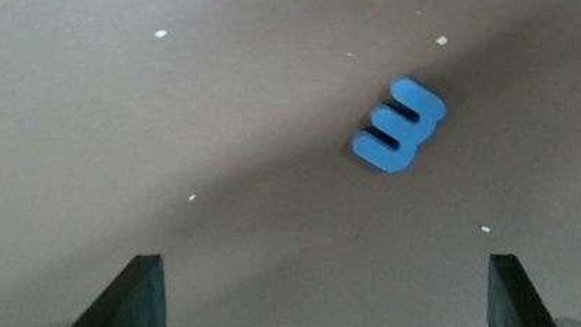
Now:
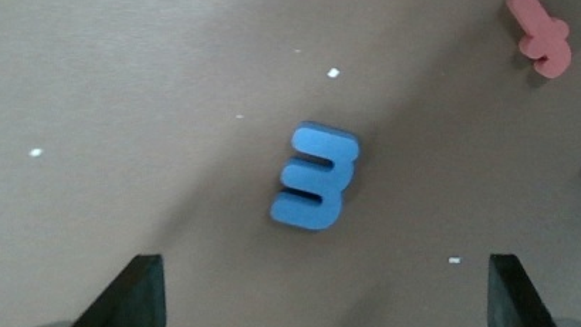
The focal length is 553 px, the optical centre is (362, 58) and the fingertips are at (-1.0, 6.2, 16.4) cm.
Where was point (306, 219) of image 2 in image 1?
[380, 159]
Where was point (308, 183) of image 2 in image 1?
[392, 129]
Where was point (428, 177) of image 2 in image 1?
[490, 151]
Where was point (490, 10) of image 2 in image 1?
out of view
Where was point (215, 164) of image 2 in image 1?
[315, 89]
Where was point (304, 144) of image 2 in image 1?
[400, 94]
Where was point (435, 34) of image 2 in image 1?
[535, 33]
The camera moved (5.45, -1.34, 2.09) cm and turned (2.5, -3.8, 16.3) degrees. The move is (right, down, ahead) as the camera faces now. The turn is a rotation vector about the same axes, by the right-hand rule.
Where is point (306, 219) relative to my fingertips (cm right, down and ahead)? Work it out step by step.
Match in image 1: (380, 159)
Lens distortion: small
With the camera's turn undone = (380, 159) rotated by (-2.5, 3.8, -16.3) degrees = (448, 170)
Shift in x = 448 − 306 = 142 px
Pixels from centre = 448 − 362 = 86 px
Depth = (focal length × move right − pixels from centre × move ahead) / shift = (553 × 5.45 − 86 × 2.09) / 142 = (3013.85 − 179.74) / 142 = 2834.11 / 142 = 20.0 cm
Right of the camera = (x − centre x) × depth / focal length = (306 − 362) × 20.0 / 553 = -2.0 cm
Down from the camera = (y − centre y) × depth / focal length = (219 − 58) × 20.0 / 553 = 5.8 cm
From the fingertips = (right, down, depth) − fingertips = (-2.0, 5.8, 20.0) − (-1.0, 6.2, 16.4) = (-1.0, -0.4, 3.6) cm
If I closed now, would that point be between the fingertips? no
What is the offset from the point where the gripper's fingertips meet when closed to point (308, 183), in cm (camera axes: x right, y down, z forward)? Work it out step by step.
Match in image 1: (392, 129)
Lens distortion: small
With the camera's turn undone = (392, 129) rotated by (-2.5, 3.8, -16.3) degrees = (451, 137)
Shift in x = 451 − 308 = 143 px
Pixels from centre = 451 − 362 = 89 px
Depth = (focal length × move right − pixels from centre × move ahead) / shift = (553 × 5.45 − 89 × 2.09) / 143 = (3013.85 − 186.01) / 143 = 2827.84 / 143 = 19.8 cm
Right of the camera = (x − centre x) × depth / focal length = (308 − 362) × 19.8 / 553 = -1.9 cm
Down from the camera = (y − centre y) × depth / focal length = (183 − 58) × 19.8 / 553 = 4.5 cm
From the fingertips = (right, down, depth) − fingertips = (-1.9, 4.5, 19.8) − (-1.0, 6.2, 16.4) = (-0.9, -1.7, 3.4) cm
If I closed now, would that point be between the fingertips? no
